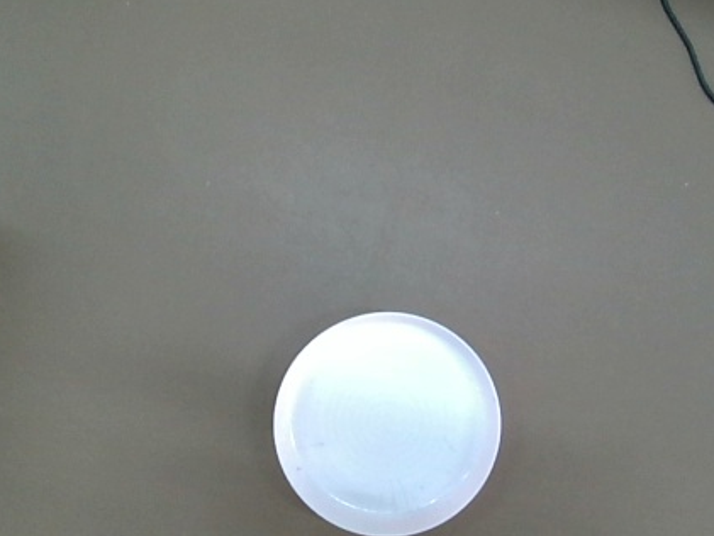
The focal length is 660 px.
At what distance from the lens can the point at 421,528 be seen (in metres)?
0.527

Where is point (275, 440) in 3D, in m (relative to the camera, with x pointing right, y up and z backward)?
(-0.067, -0.141, -0.529)

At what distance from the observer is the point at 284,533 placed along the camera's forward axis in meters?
0.542

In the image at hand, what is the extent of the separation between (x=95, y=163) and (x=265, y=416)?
254mm

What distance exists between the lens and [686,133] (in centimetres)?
54.9

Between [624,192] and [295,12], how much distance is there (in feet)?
1.020

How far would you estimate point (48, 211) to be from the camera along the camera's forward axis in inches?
21.92

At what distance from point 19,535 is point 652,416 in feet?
1.800

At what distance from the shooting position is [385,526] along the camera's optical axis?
1.744ft

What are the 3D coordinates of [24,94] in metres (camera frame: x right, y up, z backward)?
(-0.276, 0.144, -0.561)

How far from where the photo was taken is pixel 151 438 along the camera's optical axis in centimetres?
54.8

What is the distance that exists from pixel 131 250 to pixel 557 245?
35.5 centimetres

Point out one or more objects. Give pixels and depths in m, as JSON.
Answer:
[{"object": "pink plate", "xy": [389, 423], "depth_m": 0.537}]

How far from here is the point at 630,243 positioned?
54.6 cm

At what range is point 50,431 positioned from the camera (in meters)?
0.550
